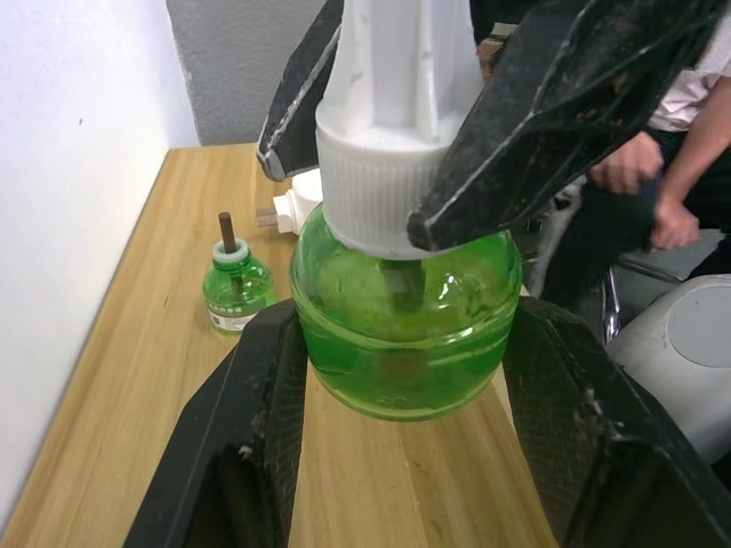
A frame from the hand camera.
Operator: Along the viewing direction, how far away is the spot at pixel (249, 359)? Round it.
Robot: Around 3 in.
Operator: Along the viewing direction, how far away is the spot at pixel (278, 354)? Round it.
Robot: Around 3 in.
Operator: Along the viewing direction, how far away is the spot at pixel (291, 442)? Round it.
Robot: Around 3 in.
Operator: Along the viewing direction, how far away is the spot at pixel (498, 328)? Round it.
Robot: Around 3 in.
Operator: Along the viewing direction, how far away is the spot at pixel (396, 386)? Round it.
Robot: Around 3 in.
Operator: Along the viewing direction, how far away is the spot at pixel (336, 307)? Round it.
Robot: Around 3 in.
